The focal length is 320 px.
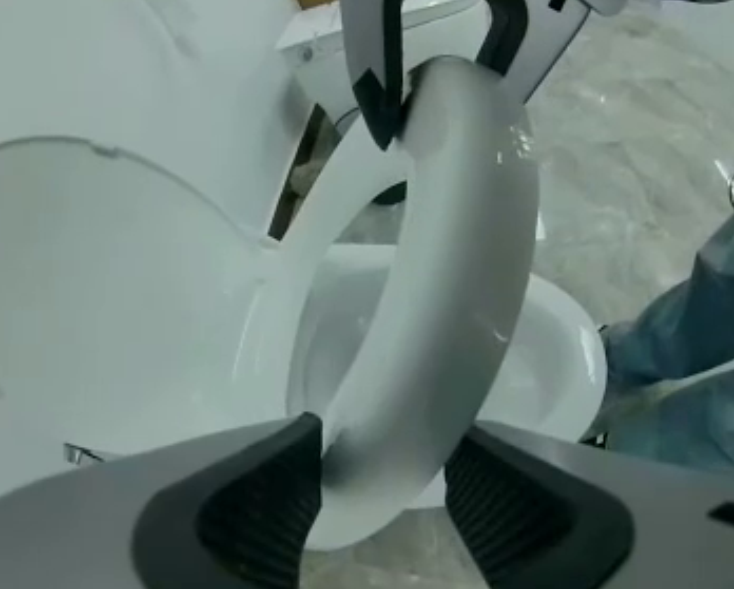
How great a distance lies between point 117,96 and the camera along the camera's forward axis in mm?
522

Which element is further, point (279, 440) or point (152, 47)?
point (152, 47)

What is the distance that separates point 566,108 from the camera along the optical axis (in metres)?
0.949

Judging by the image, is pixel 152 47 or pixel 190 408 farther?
pixel 152 47

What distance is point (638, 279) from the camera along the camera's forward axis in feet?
2.136

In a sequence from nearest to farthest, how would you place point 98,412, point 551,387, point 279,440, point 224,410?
point 279,440 → point 98,412 → point 551,387 → point 224,410

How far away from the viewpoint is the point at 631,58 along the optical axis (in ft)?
3.126

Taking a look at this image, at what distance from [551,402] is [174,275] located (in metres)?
0.500

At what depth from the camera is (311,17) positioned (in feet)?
2.835

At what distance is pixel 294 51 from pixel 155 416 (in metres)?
1.006

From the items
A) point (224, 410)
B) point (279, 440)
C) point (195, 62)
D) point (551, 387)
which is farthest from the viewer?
point (195, 62)

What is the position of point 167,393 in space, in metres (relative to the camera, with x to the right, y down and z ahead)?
(-0.249, 0.127, 0.357)

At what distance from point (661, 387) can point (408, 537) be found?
2.174ft

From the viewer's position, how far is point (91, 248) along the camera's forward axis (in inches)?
11.69

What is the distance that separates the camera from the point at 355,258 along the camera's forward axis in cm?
48.7

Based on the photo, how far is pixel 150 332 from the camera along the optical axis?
35.4 cm

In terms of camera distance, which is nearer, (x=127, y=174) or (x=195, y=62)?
(x=127, y=174)

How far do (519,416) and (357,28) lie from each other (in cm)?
41.0

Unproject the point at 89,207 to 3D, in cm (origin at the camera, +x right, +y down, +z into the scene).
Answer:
(-31.3, -9.2, 28.5)

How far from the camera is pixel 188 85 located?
0.701m

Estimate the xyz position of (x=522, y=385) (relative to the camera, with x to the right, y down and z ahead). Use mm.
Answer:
(204, 123, 387)

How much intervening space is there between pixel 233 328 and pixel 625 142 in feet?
4.138

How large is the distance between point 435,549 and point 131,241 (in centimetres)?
80.9
